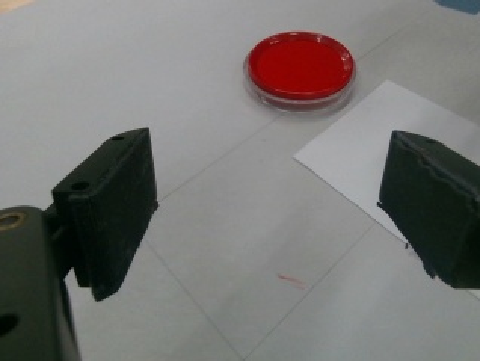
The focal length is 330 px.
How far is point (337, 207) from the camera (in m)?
0.181
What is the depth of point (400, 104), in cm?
22.6
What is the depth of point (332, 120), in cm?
22.0
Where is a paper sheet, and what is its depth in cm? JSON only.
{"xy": [356, 160], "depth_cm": 20.0}
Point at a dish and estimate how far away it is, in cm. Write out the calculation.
Pixel: (301, 71)
Edge pixels: (246, 68), (353, 68)
Size in pixels = 353 − 246 = 107 px
Real size ≈ 7.5 cm
Distance = focal length × real size ÷ size in pixels = 330 × 7.5 ÷ 107 = 23.1 cm
